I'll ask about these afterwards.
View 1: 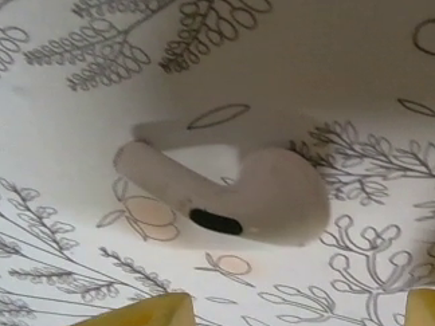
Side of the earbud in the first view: right.
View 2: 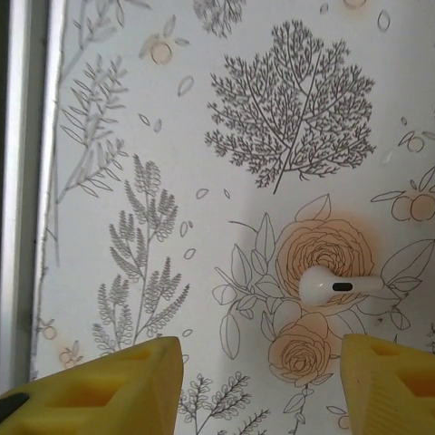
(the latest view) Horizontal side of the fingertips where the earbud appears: right
